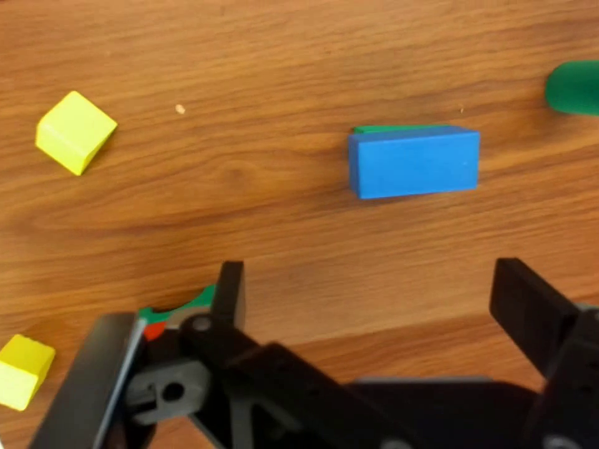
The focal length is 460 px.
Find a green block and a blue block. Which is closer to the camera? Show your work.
Green block: at (156, 317), depth ≈ 29.9 cm
Blue block: at (414, 161), depth ≈ 24.4 cm
Compare the depths: 24.4 < 29.9
Closer: blue block
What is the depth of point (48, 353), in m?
0.313
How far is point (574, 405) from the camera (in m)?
0.079
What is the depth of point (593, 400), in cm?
8.2
